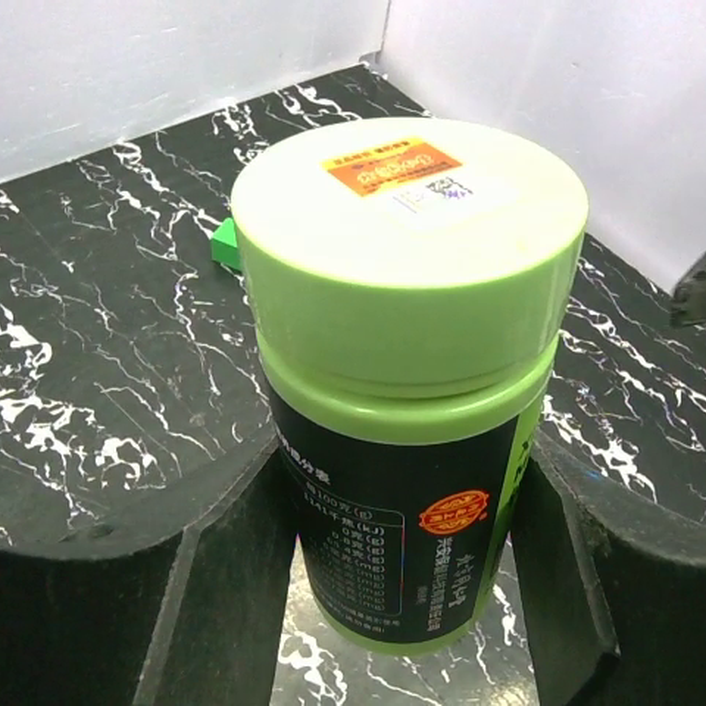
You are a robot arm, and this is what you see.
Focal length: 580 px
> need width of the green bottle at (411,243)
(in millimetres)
My estimate is 45 millimetres.
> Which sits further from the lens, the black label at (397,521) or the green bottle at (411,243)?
The black label is the farther one.
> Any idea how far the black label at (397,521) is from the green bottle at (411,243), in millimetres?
About 48 millimetres apart.
